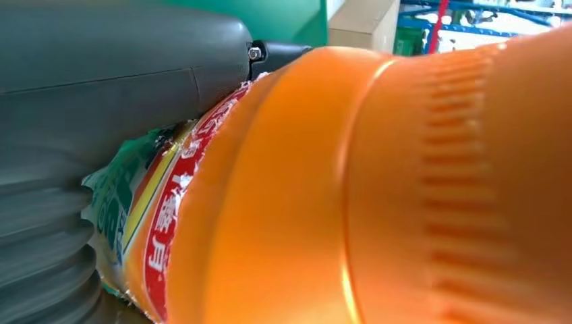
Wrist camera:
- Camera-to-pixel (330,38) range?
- It's about 67.9 centimeters away.
